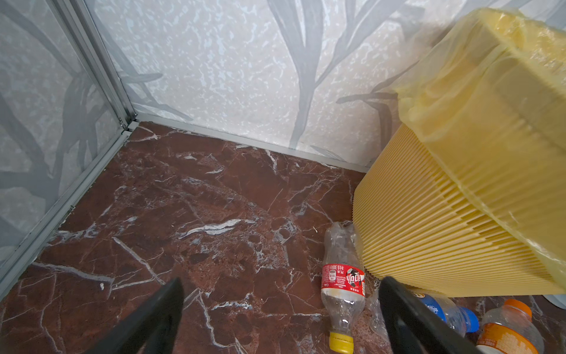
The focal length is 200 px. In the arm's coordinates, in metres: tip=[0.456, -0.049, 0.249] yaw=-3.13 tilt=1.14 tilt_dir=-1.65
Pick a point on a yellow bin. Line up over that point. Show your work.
Yellow bin: pixel (459, 199)
Going straight down, the gripper lands at: (246, 326)
Gap right in the picture: about 0.173 m
Gap up in the picture: about 0.078 m
Picture right, in the arm's axes = (cos(yaw), sin(yaw)) = (cos(-3.13), sin(-3.13)) = (-1.000, -0.012)
Picture up, in the arm's axes = (-sin(yaw), cos(yaw)) = (0.012, -1.000)
Move = gap right * picture right + gap up * picture up = 0.173 * (-1.000, -0.012) + 0.078 * (0.012, -1.000) = (-0.172, -0.080) m
New position = tip + move = (0.456, -0.049) + (-0.172, -0.080) = (0.284, -0.129) m
Length of the move = sqrt((-0.172)^2 + (-0.080)^2) = 0.190 m
Lined up already (within 0.02 m)? 0.190 >= 0.02, so no
